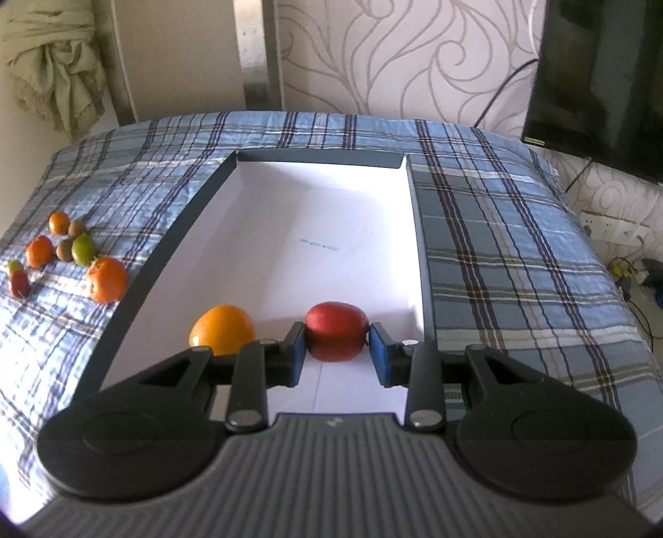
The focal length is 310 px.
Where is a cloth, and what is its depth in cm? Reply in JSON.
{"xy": [519, 281], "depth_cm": 21.5}
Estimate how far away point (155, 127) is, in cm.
41.3
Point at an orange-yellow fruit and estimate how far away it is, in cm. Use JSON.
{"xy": [107, 277], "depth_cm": 19.4}
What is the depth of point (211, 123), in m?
0.41
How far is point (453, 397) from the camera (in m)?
0.14
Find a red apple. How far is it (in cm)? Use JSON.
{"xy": [337, 327], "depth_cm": 13.5}
